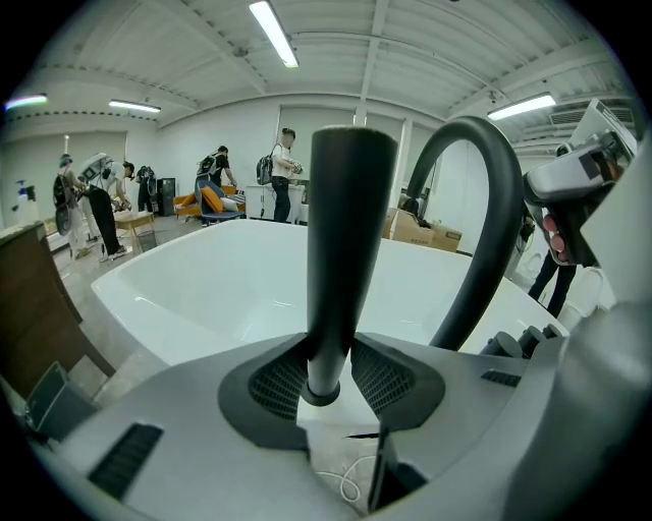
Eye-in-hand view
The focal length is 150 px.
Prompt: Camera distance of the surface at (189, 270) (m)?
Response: 0.443 metres.

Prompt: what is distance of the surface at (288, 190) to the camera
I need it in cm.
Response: 242.9 centimetres.

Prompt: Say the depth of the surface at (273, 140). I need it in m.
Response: 2.515 metres.

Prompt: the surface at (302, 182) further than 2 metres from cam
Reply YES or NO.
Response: YES.

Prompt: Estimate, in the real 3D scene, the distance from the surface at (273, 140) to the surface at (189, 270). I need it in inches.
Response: 127.8 inches.

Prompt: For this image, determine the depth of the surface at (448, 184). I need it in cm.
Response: 256.1 centimetres.

